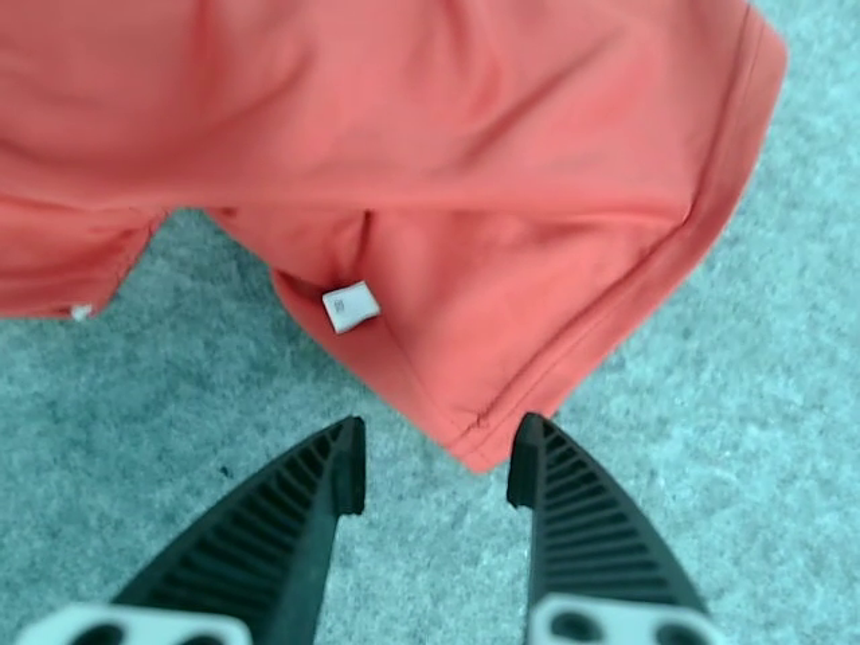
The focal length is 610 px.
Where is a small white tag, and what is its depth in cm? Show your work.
Location: (352, 307)
Edge pixels: (344, 288), (359, 324)
Span in the image = √((359 - 344)² + (324 - 288)²) = 39 px
Real span ≈ 1.3 cm
Depth = focal length · real span / span in the image = 610 · 1.3 / 39 = 20.3 cm
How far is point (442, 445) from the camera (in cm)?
19.9
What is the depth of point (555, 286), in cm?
20.0
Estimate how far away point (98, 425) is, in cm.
19.6
